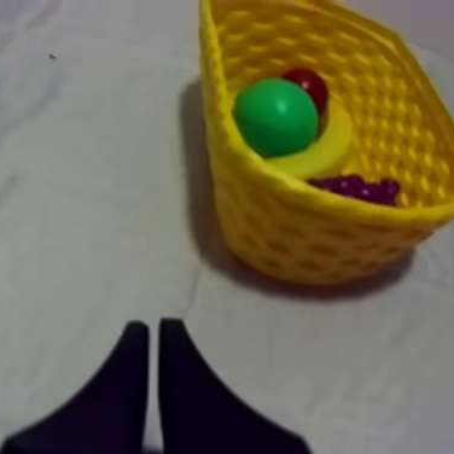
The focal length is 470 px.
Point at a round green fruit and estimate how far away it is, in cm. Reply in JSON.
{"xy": [278, 116], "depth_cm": 32.7}
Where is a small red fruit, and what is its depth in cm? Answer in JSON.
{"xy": [308, 86], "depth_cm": 36.9}
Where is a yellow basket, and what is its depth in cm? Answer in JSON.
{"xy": [298, 230], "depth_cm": 24.2}
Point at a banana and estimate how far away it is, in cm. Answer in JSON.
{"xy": [329, 146], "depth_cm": 34.6}
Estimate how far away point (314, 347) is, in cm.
28.5
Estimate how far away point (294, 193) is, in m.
0.215
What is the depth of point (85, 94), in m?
0.387
